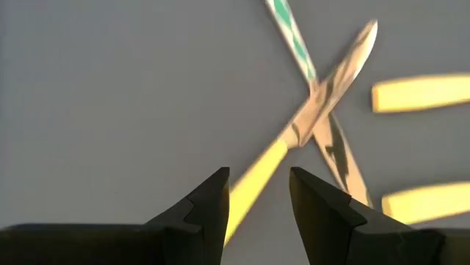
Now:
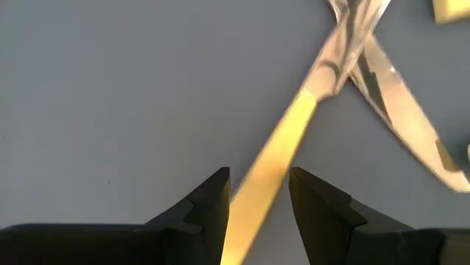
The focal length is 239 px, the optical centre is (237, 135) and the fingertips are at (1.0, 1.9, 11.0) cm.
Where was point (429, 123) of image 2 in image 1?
[361, 177]
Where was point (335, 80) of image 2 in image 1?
[303, 136]
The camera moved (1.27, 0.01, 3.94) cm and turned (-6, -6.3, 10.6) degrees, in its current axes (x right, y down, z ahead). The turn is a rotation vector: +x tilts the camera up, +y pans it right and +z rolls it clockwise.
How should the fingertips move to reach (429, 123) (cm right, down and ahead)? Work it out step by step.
Same point in image 1: (361, 177)
Lens distortion: small
Without the rotation = (361, 177) rotated by (6, 6.3, -10.6) degrees = (399, 126)
Parallax in x = 399 - 429 = -30 px
Pixels from centre = 399 - 237 = 162 px
Depth = (focal length * move right - pixels from centre * move ahead) / parallax = (239 * 1.27 - 162 * 3.94) / (-30) = (303.53 - 638.28) / (-30) = -334.75 / (-30) = 11.2 cm
Right of the camera: about 9.2 cm
Down from the camera: about -0.6 cm
Offset = (right, down, depth) - fingertips = (9.2, -0.6, 11.2) - (1.0, 1.9, 11.0) = (8.2, -2.5, 0.2) cm
Would closing now pinch that exact spot? no
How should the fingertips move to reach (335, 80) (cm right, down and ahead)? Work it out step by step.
Same point in image 1: (303, 136)
Lens distortion: small
Without the rotation = (303, 136) rotated by (6, 6.3, -10.6) degrees = (329, 95)
Parallax in y = 95 - 80 = 15 px
Pixels from centre = 95 - 135 = -40 px
Depth = (focal length * move down - pixels from centre * move ahead) / parallax = (239 * 0.01 - (-40) * 3.94) / 15 = (2.39 - (-157.6)) / 15 = 159.99 / 15 = 10.7 cm
Right of the camera = (x - centre x) * depth / focal length = (335 - 237) * 10.7 / 239 = 4.4 cm
Down from the camera = (y - centre y) * depth / focal length = (80 - 135) * 10.7 / 239 = -2.5 cm
Offset = (right, down, depth) - fingertips = (4.4, -2.5, 10.7) - (1.0, 1.9, 11.0) = (3.4, -4.4, -0.3) cm
Would closing now pinch that exact spot? no
